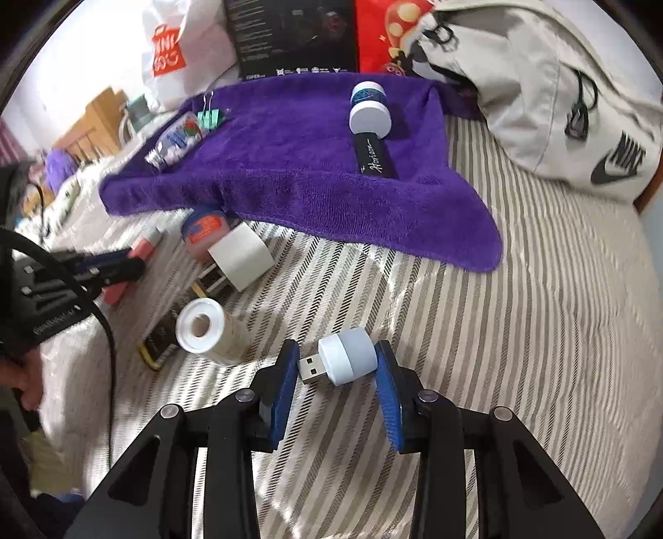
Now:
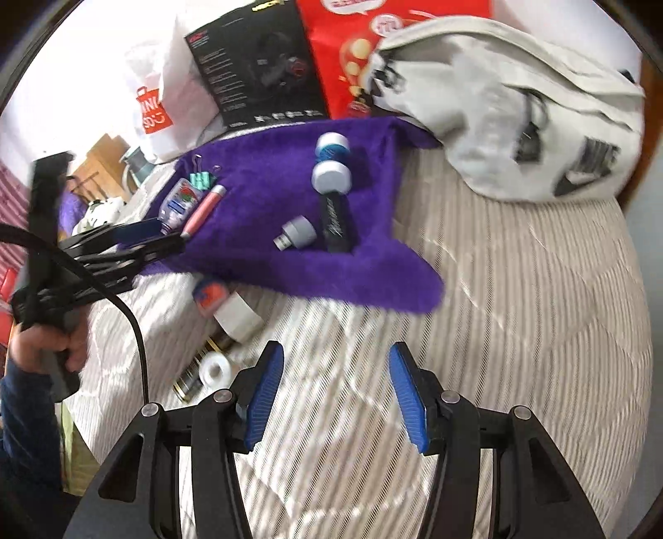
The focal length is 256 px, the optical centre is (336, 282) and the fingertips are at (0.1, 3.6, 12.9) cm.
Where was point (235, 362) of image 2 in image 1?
[231, 315]
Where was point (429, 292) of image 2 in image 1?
[490, 246]
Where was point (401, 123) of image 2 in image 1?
[443, 86]
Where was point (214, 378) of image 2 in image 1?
[199, 336]
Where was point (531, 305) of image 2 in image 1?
[579, 280]
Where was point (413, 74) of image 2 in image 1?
[467, 37]
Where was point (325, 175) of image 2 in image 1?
[365, 111]
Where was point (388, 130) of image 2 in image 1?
[430, 89]
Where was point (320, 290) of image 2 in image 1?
[360, 228]
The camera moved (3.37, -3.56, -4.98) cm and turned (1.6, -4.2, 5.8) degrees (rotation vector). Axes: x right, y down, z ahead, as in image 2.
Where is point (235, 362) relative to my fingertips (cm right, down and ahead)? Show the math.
Same point in image 1: (231, 315)
Lens distortion: too large to triangulate
Depth ≈ 19.5 cm
Right of the camera ≈ -8.4 cm
Down from the camera ≈ 6.7 cm
From the fingertips = (right, down, depth) − fingertips = (-8.4, 6.7, 19.5) − (0.1, 3.6, 12.9) = (-8.5, 3.1, 6.6) cm
Between the fingers? no
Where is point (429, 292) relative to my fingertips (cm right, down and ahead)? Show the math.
Same point in image 1: (490, 246)
Lens distortion: too large to triangulate
Depth ≈ 18.0 cm
Right of the camera ≈ 6.9 cm
Down from the camera ≈ 0.7 cm
From the fingertips = (right, down, depth) − fingertips = (6.9, 0.7, 18.0) − (0.1, 3.6, 12.9) = (6.8, -2.9, 5.1) cm
Between the fingers? no
